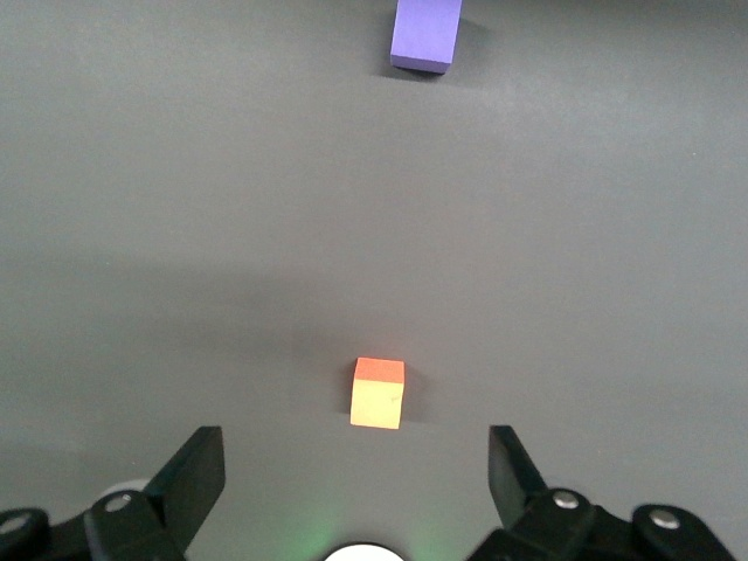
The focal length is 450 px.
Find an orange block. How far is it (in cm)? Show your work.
Location: (379, 393)
Endpoints: (374, 426), (381, 359)
Span in pixels = sqrt((381 - 374)^2 + (426 - 359)^2) = 67 px
Real span: about 8.3 cm
Depth = focal length * real span / span in pixels = 450 * 8.3 / 67 = 55.7 cm
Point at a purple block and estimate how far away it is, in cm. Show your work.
Location: (423, 33)
Endpoints: (393, 29), (456, 38)
Span in pixels = sqrt((456 - 393)^2 + (38 - 29)^2) = 64 px
Real span: about 6.3 cm
Depth = focal length * real span / span in pixels = 450 * 6.3 / 64 = 44.3 cm
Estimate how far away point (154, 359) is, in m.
0.60
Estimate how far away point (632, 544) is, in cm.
9.6
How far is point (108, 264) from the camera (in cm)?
56.9
